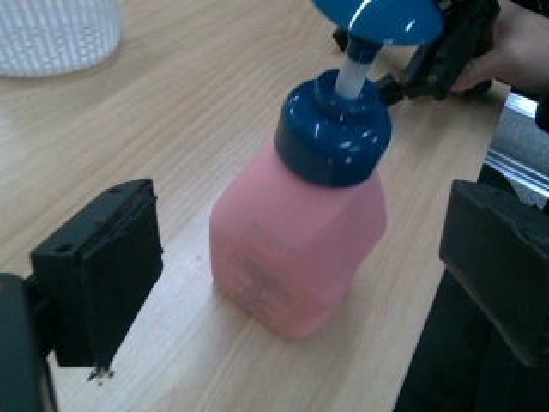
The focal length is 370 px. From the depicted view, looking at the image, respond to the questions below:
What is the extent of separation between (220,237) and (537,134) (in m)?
1.58

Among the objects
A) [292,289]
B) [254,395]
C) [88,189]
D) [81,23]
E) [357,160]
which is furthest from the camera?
[81,23]

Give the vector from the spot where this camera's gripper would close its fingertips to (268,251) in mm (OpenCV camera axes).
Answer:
(-14, 11, 32)

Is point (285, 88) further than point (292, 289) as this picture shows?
Yes

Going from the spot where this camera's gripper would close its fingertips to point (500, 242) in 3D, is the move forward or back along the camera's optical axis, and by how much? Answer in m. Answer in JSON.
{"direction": "back", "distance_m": 0.033}

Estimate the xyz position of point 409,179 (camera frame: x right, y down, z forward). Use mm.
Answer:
(103, -20, 284)

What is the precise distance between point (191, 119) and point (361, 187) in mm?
192

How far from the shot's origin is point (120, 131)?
0.27 m

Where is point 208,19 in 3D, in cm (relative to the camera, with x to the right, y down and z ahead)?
(-6.6, -18.7, 37.0)

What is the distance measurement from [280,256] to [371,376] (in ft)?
0.34

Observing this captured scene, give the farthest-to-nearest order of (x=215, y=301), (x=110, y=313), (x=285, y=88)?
(x=285, y=88) > (x=215, y=301) > (x=110, y=313)

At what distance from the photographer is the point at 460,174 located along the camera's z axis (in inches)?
11.63

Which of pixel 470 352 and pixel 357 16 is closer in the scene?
pixel 357 16

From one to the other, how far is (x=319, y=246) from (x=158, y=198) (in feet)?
0.47

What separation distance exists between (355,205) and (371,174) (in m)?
0.01

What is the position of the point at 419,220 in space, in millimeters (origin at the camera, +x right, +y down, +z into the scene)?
(103, 10, 264)

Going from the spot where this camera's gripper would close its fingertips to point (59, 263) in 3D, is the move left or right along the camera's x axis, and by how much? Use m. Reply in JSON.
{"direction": "left", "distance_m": 0.051}

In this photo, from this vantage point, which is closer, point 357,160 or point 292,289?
point 357,160

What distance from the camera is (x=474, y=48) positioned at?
0.910 ft

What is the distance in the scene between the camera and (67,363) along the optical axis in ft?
0.25

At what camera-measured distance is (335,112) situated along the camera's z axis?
4.39 inches

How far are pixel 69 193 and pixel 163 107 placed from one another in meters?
0.10

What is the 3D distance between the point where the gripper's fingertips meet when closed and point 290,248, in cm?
2.9

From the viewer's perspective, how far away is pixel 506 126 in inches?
53.69

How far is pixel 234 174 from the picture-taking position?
0.865ft

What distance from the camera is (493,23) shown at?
0.895 ft

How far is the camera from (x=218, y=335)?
20.1cm
